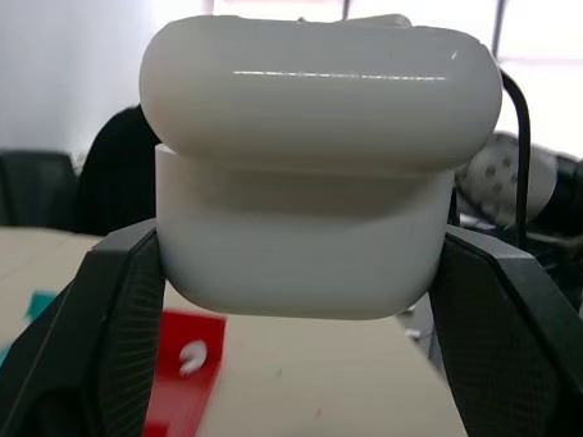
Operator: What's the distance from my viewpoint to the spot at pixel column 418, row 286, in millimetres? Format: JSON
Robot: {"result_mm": 88}
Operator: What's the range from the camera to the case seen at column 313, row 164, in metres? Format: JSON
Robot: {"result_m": 0.074}
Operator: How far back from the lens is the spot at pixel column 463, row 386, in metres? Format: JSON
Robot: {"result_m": 0.082}
